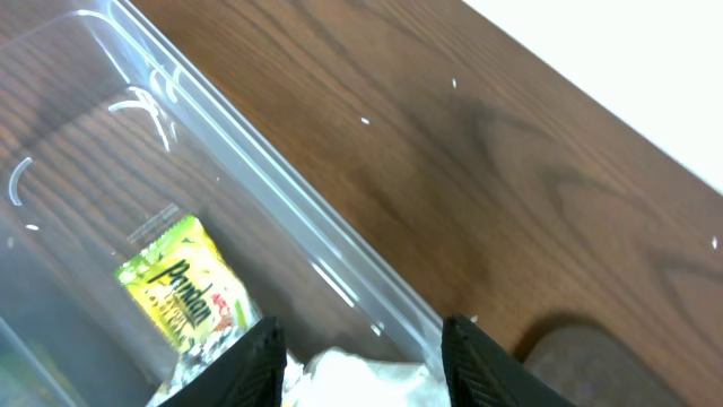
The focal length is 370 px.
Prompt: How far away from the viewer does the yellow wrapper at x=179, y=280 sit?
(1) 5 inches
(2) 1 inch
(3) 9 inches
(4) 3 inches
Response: (3) 9 inches

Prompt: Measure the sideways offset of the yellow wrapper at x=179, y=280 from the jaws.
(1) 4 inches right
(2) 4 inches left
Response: (2) 4 inches left

